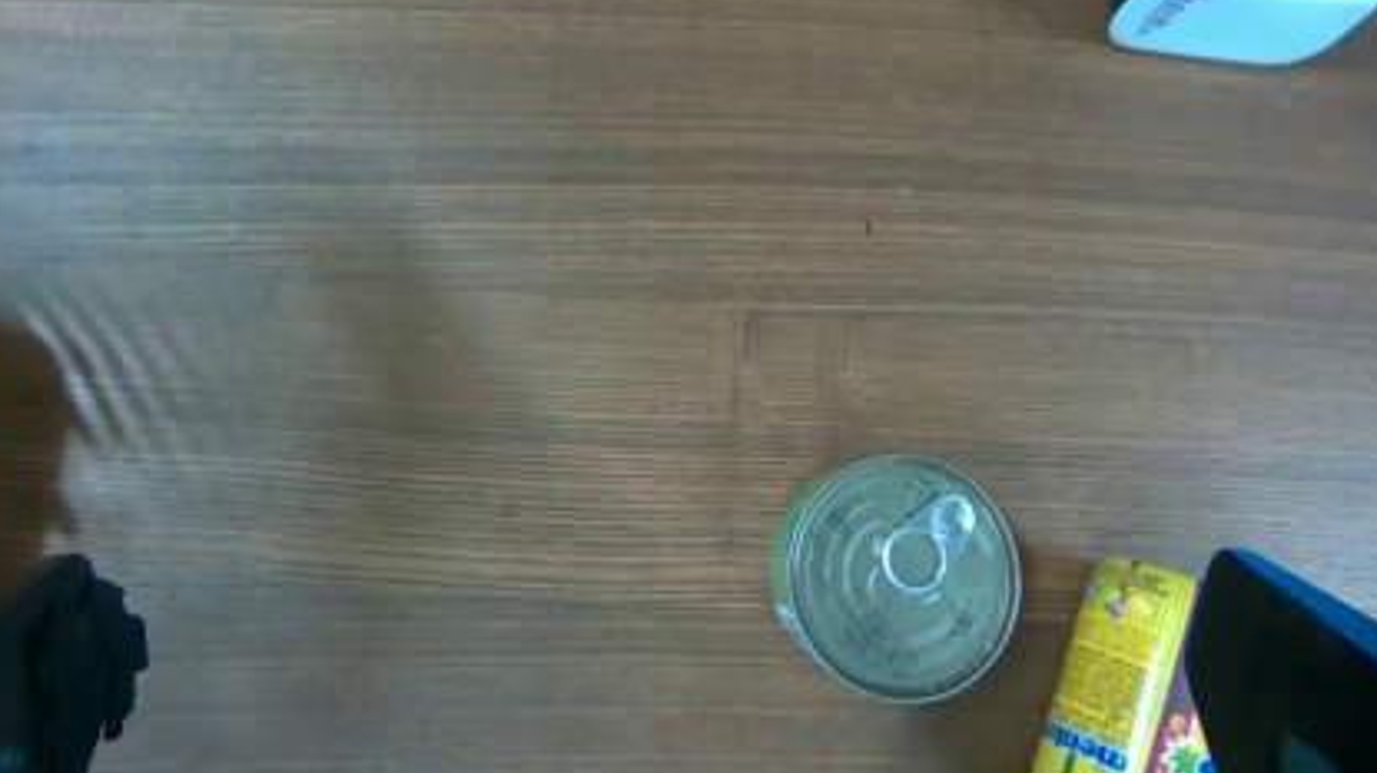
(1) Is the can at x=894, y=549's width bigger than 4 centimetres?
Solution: yes
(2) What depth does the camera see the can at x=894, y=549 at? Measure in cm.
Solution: 34.1 centimetres, roughly.
